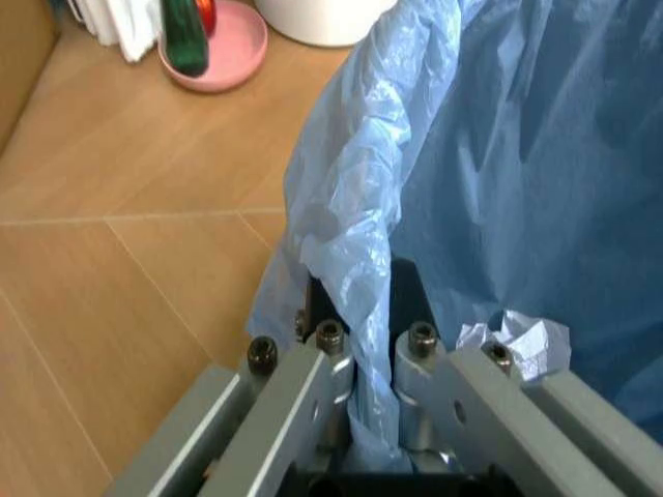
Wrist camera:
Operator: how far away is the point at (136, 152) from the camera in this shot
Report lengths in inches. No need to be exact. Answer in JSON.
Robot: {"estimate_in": 22}
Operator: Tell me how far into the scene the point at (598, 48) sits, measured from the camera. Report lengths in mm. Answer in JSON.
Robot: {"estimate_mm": 156}
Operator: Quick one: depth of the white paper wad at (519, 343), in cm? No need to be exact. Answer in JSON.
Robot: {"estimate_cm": 22}
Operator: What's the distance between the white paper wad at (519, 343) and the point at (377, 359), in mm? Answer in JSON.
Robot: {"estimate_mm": 178}
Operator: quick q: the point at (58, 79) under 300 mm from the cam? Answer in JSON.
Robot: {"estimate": false}
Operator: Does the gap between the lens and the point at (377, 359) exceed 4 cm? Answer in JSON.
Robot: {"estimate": true}
